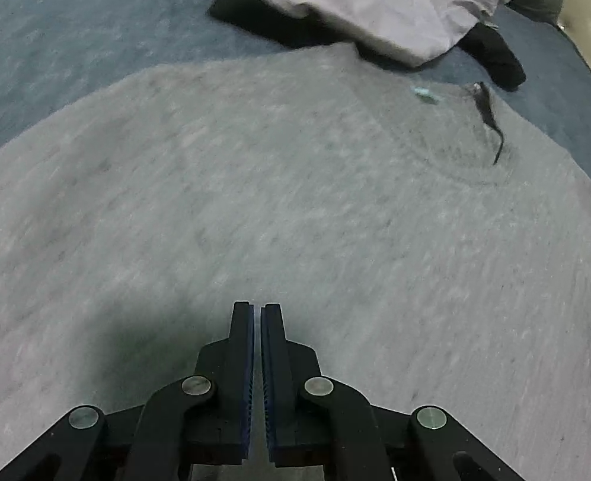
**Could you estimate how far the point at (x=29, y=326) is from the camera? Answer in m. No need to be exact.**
Along the camera's viewing axis, the point at (x=29, y=326) is 0.12 metres out.

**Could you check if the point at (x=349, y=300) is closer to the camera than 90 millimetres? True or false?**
false

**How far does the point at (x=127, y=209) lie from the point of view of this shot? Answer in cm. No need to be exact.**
The camera is separated from the point at (x=127, y=209) by 16 centimetres.

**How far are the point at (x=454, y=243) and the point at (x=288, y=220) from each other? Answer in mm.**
The segment joining the point at (x=454, y=243) and the point at (x=288, y=220) has a length of 117 millimetres.

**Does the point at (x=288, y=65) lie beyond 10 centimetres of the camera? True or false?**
true

